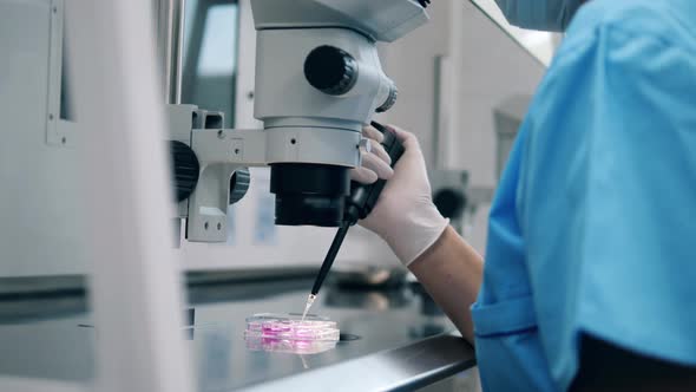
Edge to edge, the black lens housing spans 63 mm.
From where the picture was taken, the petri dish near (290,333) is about 1118 mm away.
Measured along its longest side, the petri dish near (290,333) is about 91 mm.
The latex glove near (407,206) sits 1228 mm from the camera.
